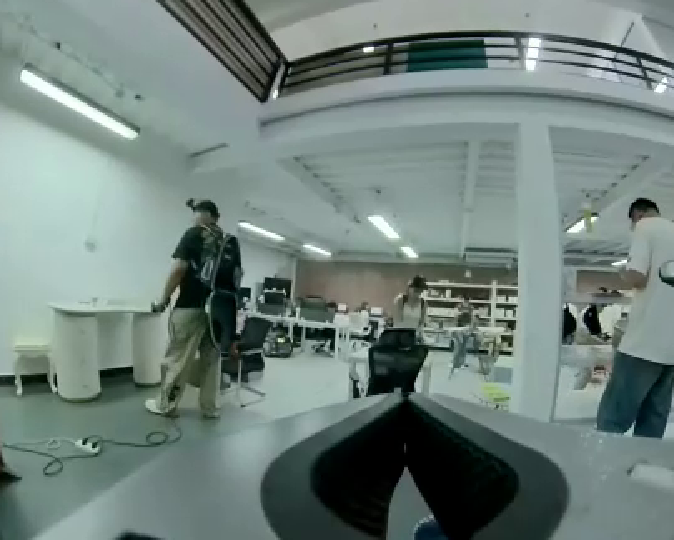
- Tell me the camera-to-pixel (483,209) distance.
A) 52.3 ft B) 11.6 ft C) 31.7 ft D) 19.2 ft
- B
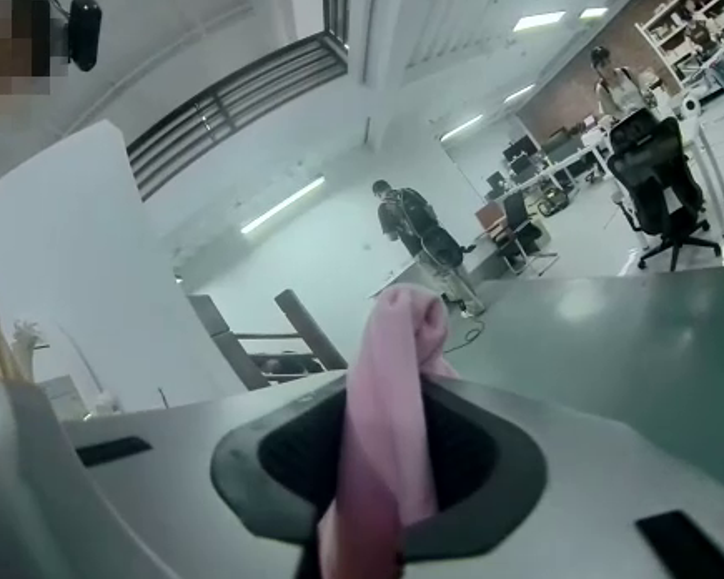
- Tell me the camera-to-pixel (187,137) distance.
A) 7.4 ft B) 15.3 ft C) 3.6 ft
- A
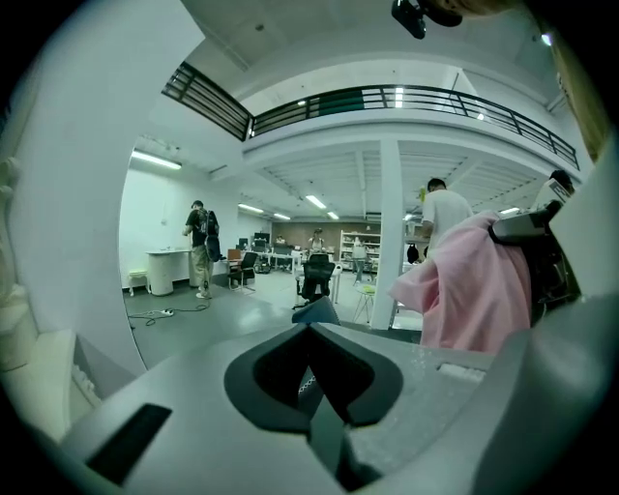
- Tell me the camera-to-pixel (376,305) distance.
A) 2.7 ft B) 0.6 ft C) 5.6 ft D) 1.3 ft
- C
